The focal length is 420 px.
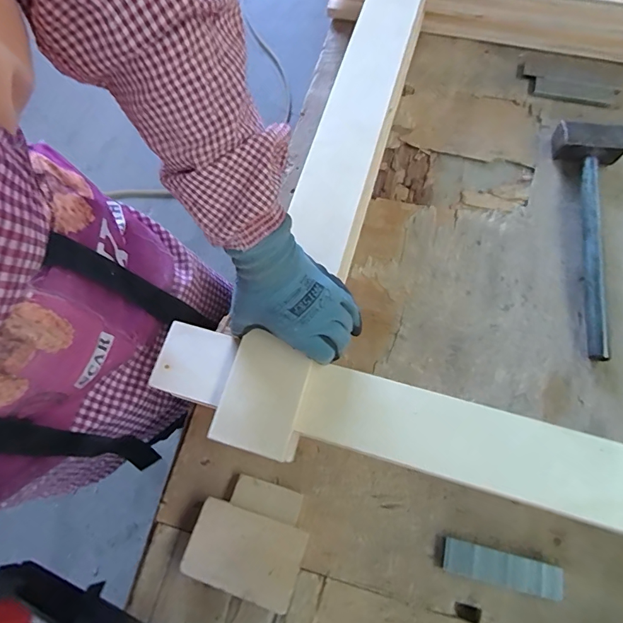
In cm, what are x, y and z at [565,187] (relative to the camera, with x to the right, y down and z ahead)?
(33.3, -16.2, 55.1)

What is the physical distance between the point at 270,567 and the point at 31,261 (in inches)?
12.91

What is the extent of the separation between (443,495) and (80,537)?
3.177ft

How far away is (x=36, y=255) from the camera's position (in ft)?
0.859

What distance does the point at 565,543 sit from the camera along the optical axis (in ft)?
1.331

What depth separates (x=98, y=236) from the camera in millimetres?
381

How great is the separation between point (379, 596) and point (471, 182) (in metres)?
0.495

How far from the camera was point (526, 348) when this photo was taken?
1.579ft

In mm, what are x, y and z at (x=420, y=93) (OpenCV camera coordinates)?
(161, -320, 618)

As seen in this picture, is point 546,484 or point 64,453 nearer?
point 546,484

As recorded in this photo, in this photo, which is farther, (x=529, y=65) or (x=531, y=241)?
(x=529, y=65)

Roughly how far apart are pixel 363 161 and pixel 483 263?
19.9 centimetres

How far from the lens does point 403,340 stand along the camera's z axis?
1.618ft

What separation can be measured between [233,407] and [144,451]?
0.226 metres

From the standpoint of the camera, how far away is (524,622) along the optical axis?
1.256 ft

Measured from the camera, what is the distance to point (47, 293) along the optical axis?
32.0 cm

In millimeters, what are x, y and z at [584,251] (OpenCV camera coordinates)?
(331, -73, 510)

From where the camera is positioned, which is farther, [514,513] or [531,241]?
[531,241]

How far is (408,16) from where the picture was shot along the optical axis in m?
0.540

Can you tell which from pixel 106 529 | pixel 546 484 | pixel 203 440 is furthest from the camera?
pixel 106 529

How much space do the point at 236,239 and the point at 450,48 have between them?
545 millimetres

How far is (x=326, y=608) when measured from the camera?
398mm

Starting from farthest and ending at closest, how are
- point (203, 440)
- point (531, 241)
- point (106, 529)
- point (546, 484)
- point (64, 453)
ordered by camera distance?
point (106, 529) > point (531, 241) > point (203, 440) > point (64, 453) > point (546, 484)
